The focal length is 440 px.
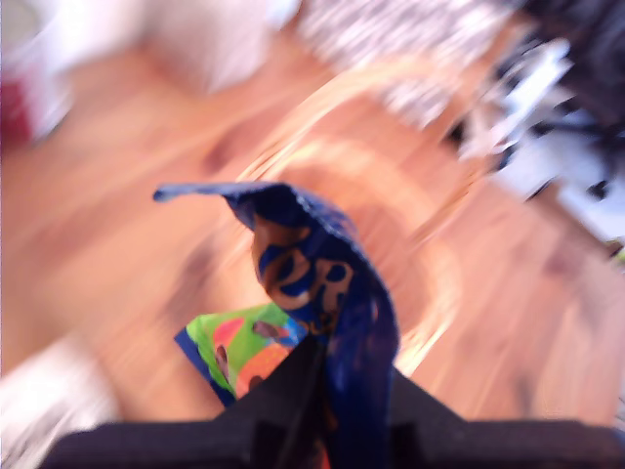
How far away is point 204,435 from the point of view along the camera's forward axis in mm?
56

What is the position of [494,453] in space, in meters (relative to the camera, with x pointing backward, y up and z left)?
(-0.052, -0.025, -0.021)

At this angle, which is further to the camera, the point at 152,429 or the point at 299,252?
the point at 299,252

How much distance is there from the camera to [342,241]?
0.09 metres

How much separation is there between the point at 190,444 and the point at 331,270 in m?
0.05

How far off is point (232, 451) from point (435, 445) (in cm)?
2.5

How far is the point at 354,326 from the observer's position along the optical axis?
0.08 metres

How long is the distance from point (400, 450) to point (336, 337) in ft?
0.09

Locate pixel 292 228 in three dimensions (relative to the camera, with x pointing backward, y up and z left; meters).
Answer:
(-0.099, 0.003, 0.006)

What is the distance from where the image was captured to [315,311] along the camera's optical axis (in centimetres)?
10.4

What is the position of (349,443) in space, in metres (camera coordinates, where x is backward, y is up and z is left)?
(-0.084, -0.039, -0.006)

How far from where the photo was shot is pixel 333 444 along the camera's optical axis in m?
0.09

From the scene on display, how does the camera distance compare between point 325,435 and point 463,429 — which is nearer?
point 463,429

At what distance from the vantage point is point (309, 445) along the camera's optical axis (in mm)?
96

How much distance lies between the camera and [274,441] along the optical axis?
0.07m

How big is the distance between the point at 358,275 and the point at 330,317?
0.063ft

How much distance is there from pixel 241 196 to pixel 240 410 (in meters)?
0.04

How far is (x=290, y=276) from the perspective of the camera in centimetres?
10.6

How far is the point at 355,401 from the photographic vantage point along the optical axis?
7.9cm

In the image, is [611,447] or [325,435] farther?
[325,435]

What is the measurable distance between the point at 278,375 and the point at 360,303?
0.03 m
